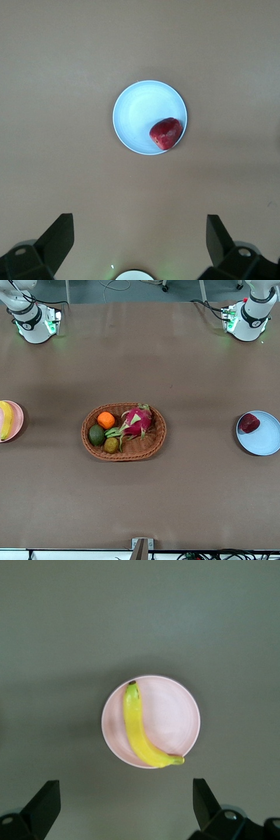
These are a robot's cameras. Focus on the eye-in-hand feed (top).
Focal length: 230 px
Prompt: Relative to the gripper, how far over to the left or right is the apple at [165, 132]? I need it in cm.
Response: Roughly 3.9 cm right for the apple at [165, 132].

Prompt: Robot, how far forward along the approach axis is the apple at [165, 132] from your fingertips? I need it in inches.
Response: Close to 15.8 in.

